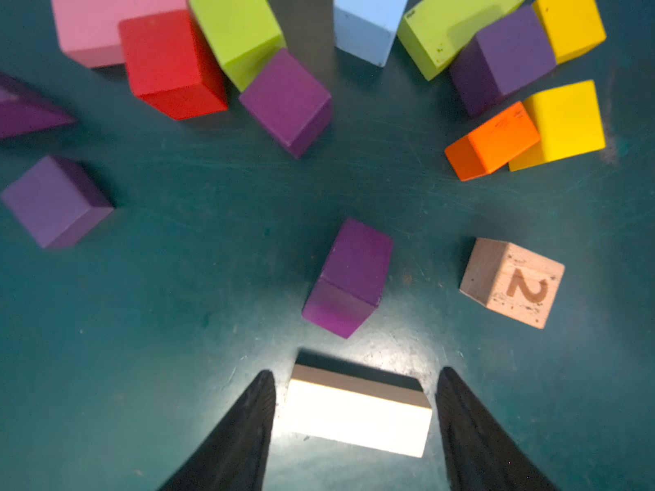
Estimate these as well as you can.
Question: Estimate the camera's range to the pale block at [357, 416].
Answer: Roughly 14.5 cm

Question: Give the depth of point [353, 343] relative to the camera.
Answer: Roughly 15.6 cm

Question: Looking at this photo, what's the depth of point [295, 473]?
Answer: Roughly 16.2 cm

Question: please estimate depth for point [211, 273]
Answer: Roughly 15.6 cm

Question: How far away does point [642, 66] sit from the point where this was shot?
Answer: Roughly 14.1 cm

